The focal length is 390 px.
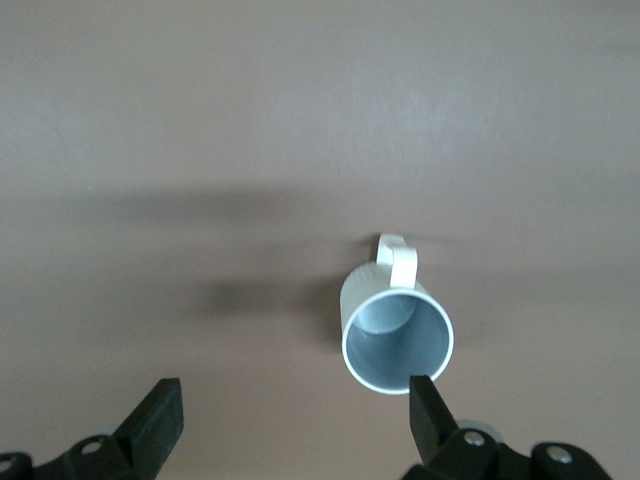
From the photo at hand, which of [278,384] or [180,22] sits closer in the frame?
[180,22]

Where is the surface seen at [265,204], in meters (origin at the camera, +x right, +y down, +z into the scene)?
(-0.050, -0.033, 0.341)

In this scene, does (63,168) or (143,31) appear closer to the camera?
(143,31)

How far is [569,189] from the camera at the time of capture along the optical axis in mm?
337

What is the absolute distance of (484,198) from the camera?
1.112 ft

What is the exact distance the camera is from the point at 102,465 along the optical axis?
0.10m

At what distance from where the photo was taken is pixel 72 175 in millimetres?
336

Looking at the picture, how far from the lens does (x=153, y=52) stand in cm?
31.4

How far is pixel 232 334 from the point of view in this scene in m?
0.37

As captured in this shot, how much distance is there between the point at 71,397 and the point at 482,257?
0.42 metres

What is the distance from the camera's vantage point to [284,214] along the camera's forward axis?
13.49 inches

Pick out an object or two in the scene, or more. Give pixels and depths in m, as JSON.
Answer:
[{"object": "cup", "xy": [397, 330], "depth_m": 0.356}]

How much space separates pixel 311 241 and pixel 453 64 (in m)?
0.19

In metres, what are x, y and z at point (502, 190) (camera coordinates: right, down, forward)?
(0.158, -0.045, 0.337)

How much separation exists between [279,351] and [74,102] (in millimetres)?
283

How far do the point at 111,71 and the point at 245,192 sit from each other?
0.482ft

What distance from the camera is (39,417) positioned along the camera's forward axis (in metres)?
0.39

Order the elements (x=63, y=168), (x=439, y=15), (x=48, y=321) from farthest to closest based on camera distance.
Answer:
1. (x=48, y=321)
2. (x=63, y=168)
3. (x=439, y=15)
